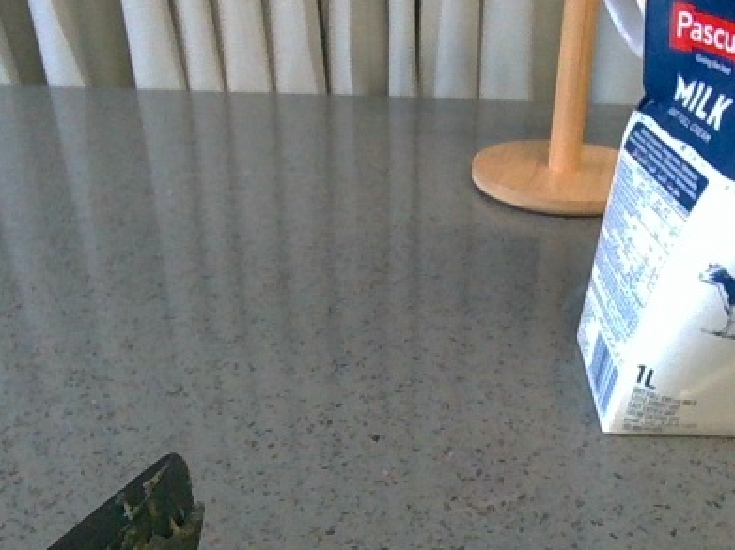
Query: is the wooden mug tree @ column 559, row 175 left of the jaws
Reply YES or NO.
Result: NO
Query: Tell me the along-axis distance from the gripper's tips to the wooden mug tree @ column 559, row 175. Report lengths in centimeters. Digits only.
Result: 41.1
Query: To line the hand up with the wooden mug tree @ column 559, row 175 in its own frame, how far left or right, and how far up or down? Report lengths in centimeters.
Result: right 8.2; down 10.8
